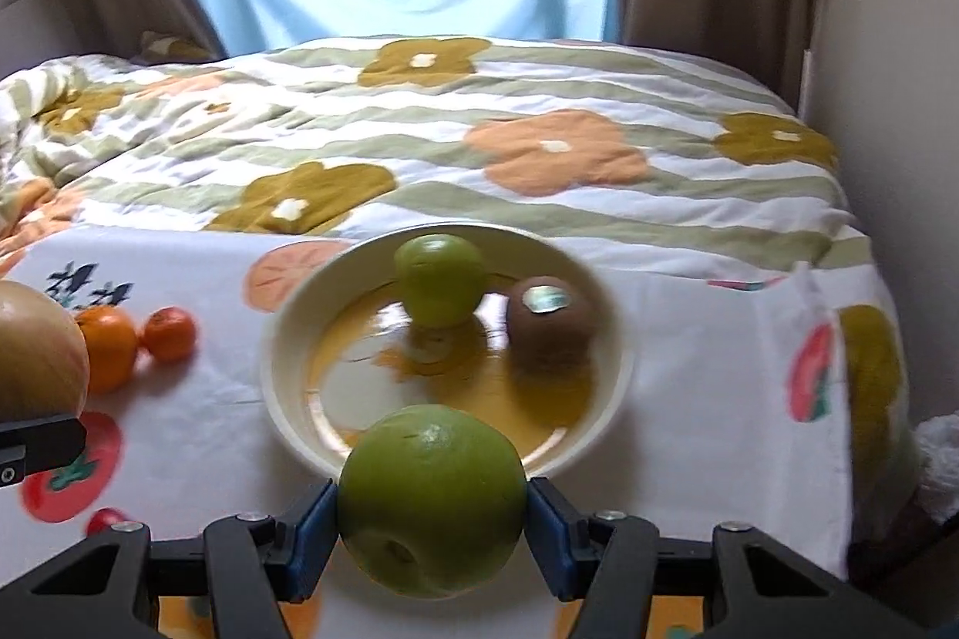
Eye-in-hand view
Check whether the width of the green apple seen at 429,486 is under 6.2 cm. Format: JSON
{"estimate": true}
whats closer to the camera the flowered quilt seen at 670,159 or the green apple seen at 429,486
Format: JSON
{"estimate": "green apple"}
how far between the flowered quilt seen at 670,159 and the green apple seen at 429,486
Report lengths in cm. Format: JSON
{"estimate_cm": 85.3}
